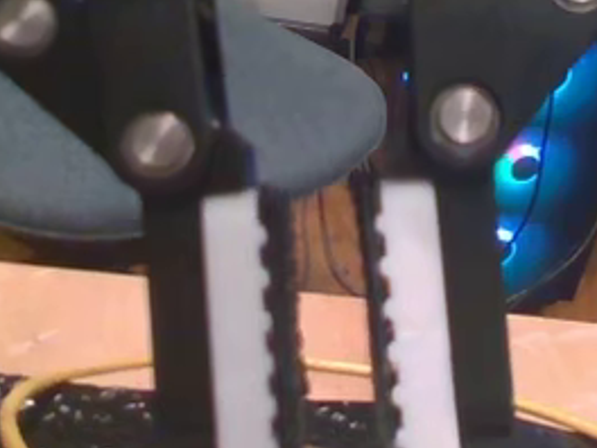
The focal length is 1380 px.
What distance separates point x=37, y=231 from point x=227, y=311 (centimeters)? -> Best guess: 105.2 centimeters.
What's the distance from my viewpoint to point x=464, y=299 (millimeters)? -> Its depth is about 134 millimeters.
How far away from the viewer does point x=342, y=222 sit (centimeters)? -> Depth: 200.5 centimeters.
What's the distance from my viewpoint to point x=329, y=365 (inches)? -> Depth: 25.1 inches.
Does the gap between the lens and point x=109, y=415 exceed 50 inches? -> No
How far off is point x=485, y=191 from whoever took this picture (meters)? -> It's roughly 0.135 meters from the lens.
